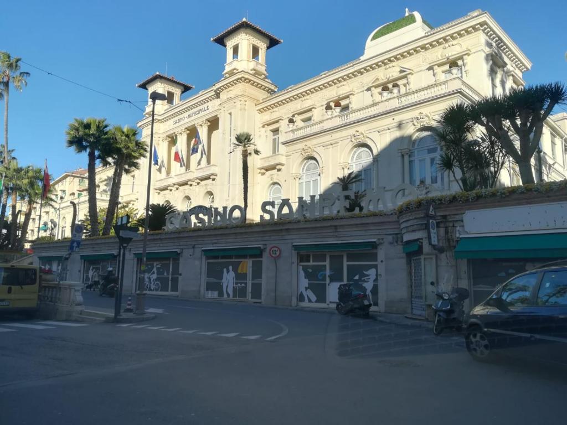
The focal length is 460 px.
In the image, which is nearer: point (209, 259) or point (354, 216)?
point (354, 216)

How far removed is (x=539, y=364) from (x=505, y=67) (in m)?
26.8

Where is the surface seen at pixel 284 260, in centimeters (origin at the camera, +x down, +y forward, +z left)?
(225, 2128, -6)

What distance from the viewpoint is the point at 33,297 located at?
593 inches

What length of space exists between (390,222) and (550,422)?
13.5 m

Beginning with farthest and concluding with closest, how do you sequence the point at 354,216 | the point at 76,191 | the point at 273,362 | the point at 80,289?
the point at 76,191 > the point at 354,216 > the point at 80,289 > the point at 273,362

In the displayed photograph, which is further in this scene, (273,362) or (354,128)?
(354,128)

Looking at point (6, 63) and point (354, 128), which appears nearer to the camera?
point (354, 128)

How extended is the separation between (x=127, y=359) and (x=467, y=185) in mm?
12426

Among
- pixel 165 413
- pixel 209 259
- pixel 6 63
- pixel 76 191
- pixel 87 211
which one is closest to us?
pixel 165 413

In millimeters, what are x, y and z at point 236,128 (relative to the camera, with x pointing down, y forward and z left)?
(-6827, 37281, 3853)

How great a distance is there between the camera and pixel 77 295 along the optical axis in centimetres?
1526

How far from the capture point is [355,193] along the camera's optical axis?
23.7 m

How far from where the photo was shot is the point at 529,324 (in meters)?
6.31

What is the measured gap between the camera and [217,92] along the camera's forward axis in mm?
39812

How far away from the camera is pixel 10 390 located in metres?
5.91

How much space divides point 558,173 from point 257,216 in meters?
22.8

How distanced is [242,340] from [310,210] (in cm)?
1082

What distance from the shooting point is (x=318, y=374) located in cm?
677

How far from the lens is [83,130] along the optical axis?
32.9 meters

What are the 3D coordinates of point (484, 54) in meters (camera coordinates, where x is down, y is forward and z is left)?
(-9.09, 26.33, -11.54)

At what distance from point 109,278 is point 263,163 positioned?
15.2 metres

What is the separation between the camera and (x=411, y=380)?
634 centimetres
